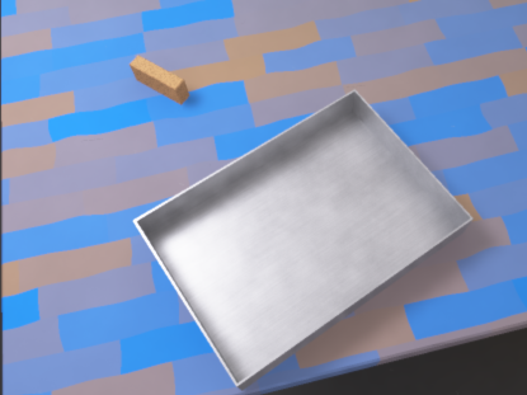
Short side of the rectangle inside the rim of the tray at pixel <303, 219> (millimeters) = 155 millimetres
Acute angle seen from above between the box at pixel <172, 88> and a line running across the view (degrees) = 35 deg
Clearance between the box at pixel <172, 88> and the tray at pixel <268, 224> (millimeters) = 100 millimetres
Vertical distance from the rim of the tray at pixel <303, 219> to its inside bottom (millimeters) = 29 millimetres
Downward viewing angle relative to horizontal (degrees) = 63 deg
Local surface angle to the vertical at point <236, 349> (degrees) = 90 deg
